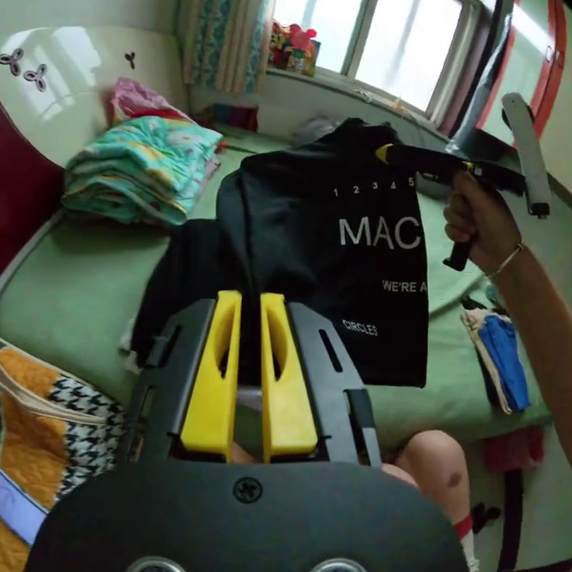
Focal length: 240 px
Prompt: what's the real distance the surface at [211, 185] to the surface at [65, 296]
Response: It comes to 66.9 centimeters.

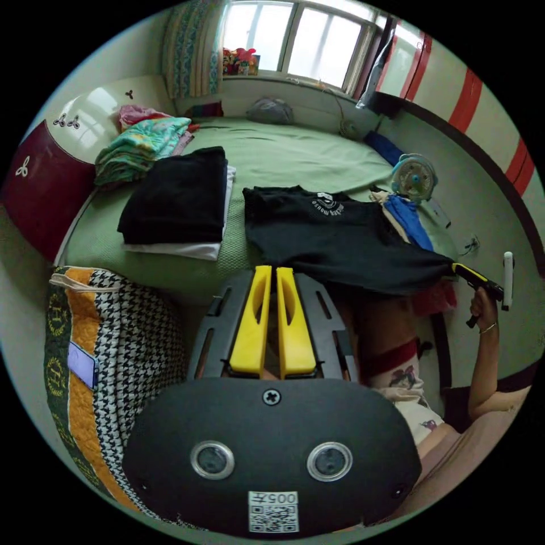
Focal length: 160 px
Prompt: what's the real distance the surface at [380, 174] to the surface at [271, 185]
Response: It comes to 87.8 centimeters.

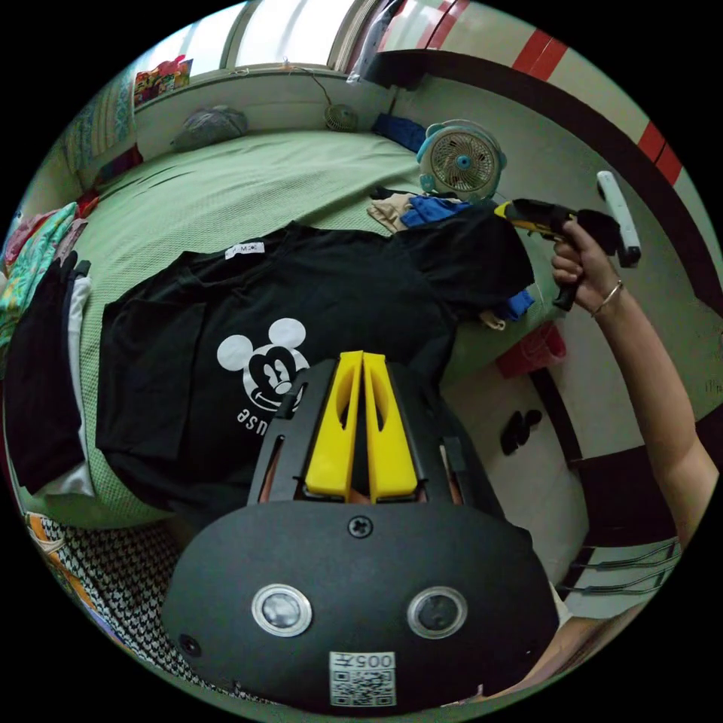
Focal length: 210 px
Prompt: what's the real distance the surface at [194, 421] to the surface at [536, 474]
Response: It comes to 148.0 centimeters.

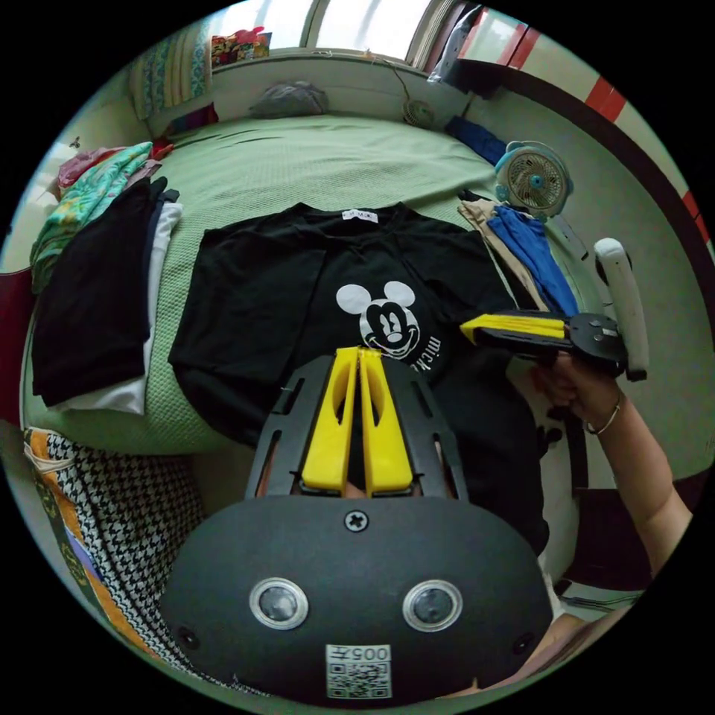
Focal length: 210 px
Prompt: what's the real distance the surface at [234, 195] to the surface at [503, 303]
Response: It comes to 58.2 centimeters.

